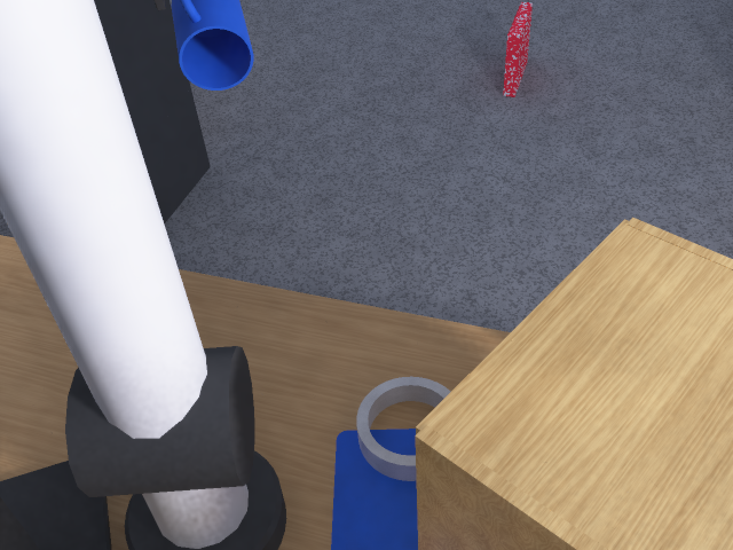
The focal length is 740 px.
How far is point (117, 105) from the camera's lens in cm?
35.3

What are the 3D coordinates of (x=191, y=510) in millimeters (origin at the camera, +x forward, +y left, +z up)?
(541, 127, -171)

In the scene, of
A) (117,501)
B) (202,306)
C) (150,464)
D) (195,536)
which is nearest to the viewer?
(150,464)

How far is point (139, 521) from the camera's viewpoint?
1.957 ft

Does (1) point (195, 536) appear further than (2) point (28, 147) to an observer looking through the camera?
Yes

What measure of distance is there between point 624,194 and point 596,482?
170.4 cm

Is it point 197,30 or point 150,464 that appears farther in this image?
point 197,30

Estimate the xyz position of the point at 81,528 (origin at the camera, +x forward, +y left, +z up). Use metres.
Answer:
(0.623, 0.238, -0.212)

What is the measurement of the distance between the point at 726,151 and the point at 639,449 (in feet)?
6.328

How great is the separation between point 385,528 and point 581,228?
138.1 centimetres

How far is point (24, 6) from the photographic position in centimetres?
29.3

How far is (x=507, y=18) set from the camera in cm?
273.8

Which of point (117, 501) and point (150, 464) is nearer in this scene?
point (150, 464)

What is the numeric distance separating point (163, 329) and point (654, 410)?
27.5cm

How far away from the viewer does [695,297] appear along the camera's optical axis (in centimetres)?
45.1

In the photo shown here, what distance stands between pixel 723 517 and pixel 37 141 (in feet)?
1.167

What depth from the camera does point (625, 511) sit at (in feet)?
1.156

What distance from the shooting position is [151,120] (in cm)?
182.6

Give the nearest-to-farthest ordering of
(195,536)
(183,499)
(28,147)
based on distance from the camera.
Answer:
(28,147)
(183,499)
(195,536)

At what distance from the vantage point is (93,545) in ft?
2.004

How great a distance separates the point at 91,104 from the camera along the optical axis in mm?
334

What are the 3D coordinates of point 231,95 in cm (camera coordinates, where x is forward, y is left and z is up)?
(244.7, 44.2, 58.9)

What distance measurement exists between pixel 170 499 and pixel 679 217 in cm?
165.0
